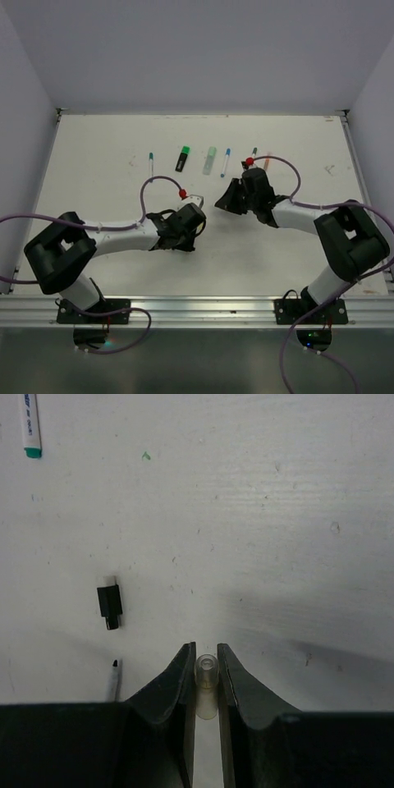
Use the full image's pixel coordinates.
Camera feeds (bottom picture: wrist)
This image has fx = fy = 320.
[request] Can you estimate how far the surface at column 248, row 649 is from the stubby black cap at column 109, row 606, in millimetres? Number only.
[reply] 114
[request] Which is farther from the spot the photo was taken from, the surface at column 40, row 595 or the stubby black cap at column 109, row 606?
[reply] surface at column 40, row 595
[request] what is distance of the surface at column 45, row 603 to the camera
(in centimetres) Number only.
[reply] 32.7
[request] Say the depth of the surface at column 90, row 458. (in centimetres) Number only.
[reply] 24.6
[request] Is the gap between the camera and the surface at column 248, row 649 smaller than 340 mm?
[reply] yes
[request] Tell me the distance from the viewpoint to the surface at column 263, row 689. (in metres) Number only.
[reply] 0.088
